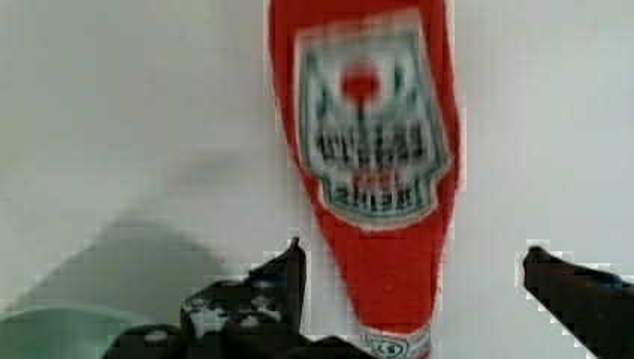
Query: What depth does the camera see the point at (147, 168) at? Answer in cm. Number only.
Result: 22.2
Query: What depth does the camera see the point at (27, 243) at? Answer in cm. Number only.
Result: 22.2
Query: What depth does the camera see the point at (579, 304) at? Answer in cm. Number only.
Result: 14.2
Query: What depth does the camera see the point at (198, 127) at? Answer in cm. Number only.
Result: 22.1
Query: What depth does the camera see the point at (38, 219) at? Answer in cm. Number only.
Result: 22.2
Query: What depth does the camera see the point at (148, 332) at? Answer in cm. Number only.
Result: 9.3
